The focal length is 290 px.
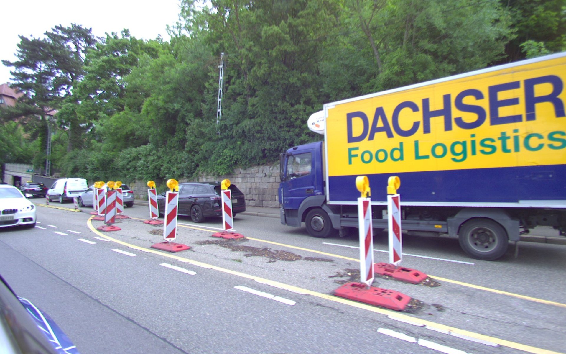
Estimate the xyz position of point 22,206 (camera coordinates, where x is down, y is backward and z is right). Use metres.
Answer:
(1.06, -10.45, -9.11)

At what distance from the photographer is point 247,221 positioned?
1090cm

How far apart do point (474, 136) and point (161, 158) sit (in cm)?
1943

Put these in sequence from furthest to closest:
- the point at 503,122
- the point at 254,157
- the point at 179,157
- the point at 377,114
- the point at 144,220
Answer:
the point at 179,157
the point at 254,157
the point at 144,220
the point at 377,114
the point at 503,122

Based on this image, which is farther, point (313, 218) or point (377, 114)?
point (313, 218)

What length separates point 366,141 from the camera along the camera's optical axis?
6.70 m

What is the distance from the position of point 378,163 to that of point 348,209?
1403mm

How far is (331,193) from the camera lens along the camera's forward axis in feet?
25.3

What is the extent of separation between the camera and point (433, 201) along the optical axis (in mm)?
5958

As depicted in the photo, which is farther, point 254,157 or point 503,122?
point 254,157

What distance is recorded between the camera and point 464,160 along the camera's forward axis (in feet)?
18.2

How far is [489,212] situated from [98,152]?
32447 millimetres

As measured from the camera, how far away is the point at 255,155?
48.1ft

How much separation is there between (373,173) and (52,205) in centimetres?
2216

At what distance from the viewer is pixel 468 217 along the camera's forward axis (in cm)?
558

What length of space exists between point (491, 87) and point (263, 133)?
1057 cm

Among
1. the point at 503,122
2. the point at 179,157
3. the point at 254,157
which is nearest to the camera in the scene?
the point at 503,122

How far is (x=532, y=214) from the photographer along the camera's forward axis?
5343 mm

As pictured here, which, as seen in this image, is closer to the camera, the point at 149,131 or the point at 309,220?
the point at 309,220

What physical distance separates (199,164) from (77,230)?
9.07 meters

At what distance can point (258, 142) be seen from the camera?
48.0 feet

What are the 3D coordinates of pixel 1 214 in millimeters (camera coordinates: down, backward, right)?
(1261, -9802, -9245)

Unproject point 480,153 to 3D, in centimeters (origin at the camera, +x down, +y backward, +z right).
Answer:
(-40, -540, 370)
